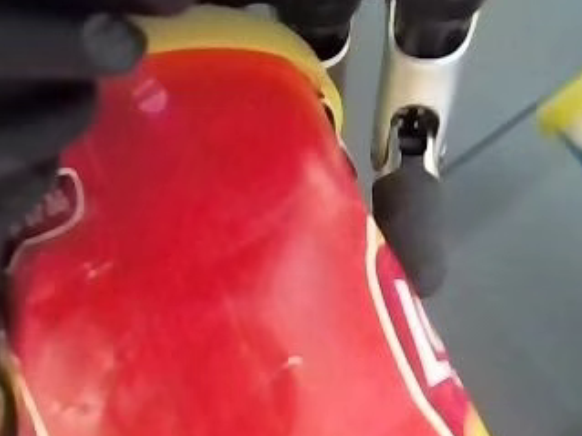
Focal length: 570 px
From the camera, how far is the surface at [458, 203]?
340 millimeters

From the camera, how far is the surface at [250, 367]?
80 millimeters

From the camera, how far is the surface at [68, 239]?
87 millimeters

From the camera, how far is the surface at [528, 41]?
339 millimeters

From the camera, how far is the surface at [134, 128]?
93 millimeters

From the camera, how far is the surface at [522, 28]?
339 millimeters

